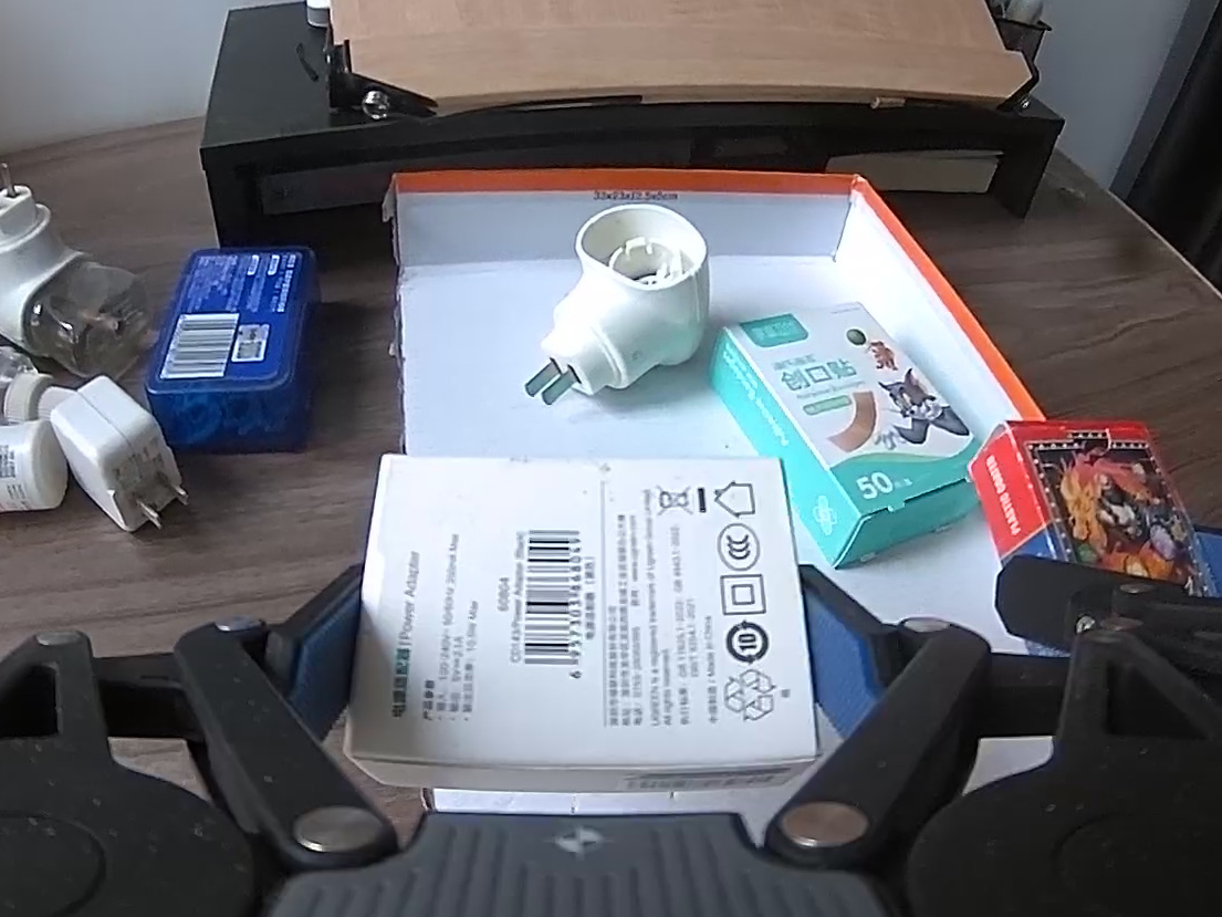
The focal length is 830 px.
The white plug adapter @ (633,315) is the destination. Which way should the teal bandage box @ (873,450) be pushed: left or right? -> left
left or right: which way does the white power adapter box @ (565,625) go to reach the teal bandage box @ (873,450)? -> right
Is the width of the white power adapter box @ (565,625) over 100 mm? -> no
To get to the white power adapter box @ (565,625), what vertical direction in the photo does the teal bandage box @ (873,450) need to move in? -> down
